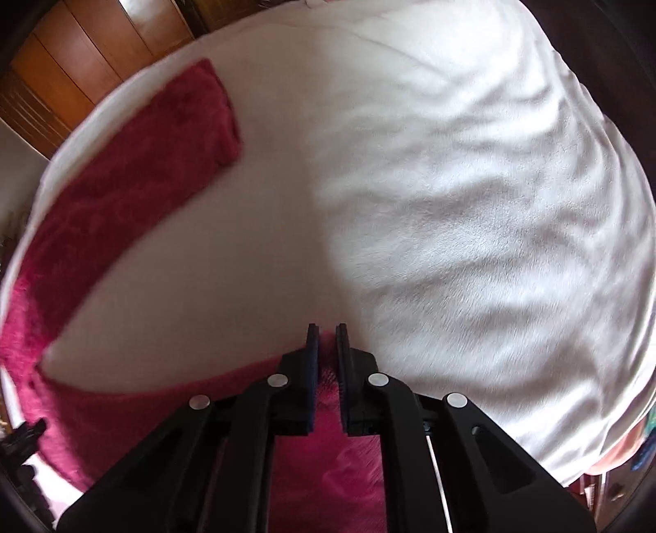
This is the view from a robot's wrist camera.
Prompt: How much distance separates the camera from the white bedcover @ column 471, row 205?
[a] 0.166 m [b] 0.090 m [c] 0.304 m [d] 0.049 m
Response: a

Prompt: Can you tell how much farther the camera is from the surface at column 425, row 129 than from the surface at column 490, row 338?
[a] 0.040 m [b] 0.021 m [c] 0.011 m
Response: a

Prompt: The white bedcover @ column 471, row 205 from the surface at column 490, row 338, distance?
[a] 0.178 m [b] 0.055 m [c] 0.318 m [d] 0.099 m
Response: d

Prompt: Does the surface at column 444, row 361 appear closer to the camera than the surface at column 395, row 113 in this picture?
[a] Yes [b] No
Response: a

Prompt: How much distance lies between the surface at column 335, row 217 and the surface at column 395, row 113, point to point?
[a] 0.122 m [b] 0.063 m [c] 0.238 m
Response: a

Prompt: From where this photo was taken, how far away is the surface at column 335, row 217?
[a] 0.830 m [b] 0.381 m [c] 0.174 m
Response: c

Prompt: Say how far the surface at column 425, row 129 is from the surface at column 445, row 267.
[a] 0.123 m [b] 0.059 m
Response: a

